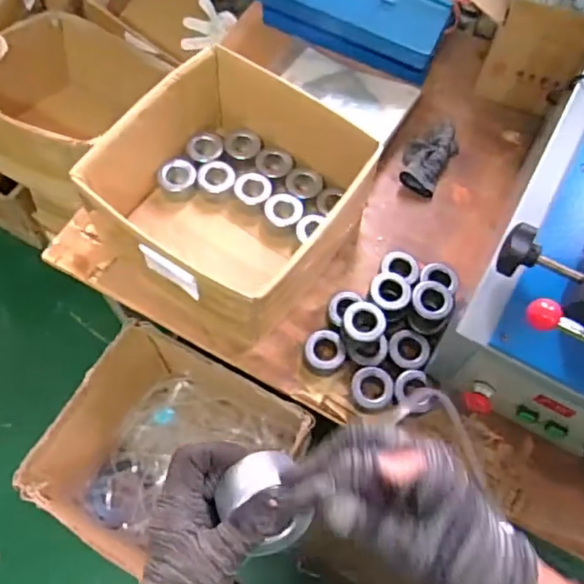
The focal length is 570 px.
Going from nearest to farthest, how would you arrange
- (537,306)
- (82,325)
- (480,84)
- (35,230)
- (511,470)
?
(537,306) < (511,470) < (480,84) < (35,230) < (82,325)

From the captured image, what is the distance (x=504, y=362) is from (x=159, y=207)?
57.8 cm

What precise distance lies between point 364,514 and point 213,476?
13.8 centimetres

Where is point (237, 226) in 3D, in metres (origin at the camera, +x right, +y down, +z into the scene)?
(-0.089, -0.107, 0.937)

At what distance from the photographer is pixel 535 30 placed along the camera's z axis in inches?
36.92

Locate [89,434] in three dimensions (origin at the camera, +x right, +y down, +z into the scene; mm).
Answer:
(-315, 222, 894)

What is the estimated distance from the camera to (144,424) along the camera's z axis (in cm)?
104.8

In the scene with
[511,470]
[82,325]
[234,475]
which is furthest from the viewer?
[82,325]

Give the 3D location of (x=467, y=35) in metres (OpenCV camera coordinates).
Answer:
(0.346, -0.506, 1.132)

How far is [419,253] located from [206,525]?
2.187 feet

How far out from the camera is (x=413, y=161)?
97.9cm

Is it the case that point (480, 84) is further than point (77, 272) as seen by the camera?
Yes

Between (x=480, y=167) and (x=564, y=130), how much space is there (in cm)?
26.6

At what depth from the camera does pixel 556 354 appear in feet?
2.251

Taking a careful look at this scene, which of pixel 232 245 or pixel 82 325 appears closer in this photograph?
pixel 232 245

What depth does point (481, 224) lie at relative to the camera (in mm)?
954

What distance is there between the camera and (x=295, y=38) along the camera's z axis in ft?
3.677

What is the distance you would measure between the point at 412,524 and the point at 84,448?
2.367ft

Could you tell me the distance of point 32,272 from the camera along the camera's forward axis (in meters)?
1.506

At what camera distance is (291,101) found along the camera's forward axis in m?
0.926

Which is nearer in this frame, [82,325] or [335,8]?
[335,8]

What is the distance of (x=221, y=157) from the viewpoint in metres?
0.968

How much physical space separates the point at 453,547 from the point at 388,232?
2.340 feet
